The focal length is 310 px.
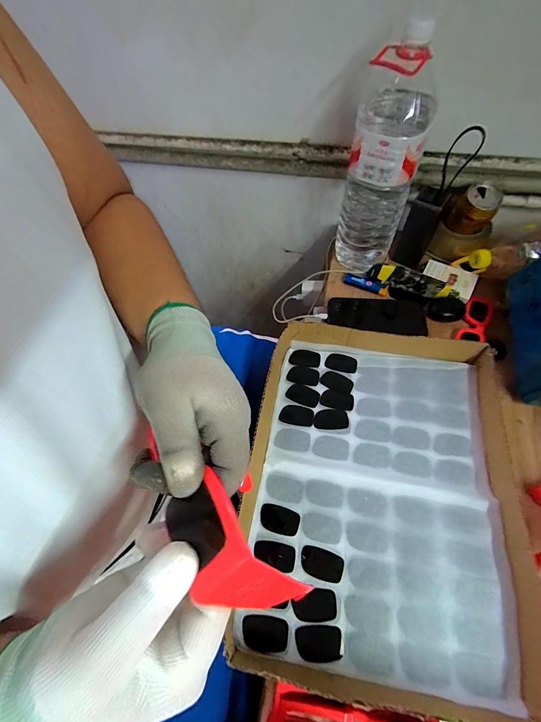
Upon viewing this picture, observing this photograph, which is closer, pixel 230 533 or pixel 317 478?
pixel 230 533

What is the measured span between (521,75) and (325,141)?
0.989ft

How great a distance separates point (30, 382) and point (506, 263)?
2.439 feet

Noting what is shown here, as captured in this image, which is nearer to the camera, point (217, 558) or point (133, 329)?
point (217, 558)

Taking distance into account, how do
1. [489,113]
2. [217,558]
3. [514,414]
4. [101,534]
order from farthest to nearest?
[489,113] → [514,414] → [101,534] → [217,558]

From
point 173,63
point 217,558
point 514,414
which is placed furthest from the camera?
point 173,63

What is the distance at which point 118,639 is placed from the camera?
14.7 centimetres

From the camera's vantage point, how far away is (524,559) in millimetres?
330

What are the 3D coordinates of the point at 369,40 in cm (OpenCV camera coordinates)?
(14.2, -46.1, 45.9)

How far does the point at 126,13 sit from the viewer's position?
487mm

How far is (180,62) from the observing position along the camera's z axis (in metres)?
0.526

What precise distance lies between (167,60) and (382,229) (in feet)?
1.479

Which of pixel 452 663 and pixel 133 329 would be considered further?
pixel 452 663

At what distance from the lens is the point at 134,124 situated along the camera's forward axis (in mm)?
604

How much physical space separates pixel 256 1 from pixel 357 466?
65.6 cm

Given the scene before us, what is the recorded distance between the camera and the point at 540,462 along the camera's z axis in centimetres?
43.7

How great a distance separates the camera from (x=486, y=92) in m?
0.554

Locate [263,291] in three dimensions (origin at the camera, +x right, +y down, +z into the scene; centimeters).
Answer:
(-2.1, -21.0, 95.8)

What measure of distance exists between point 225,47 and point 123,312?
0.503 meters

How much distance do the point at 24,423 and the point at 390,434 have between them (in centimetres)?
41.6

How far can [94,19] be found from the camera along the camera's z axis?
506mm

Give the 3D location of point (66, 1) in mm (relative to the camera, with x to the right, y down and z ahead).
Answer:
(-322, -567, 503)

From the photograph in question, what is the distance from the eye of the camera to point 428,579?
1.151ft
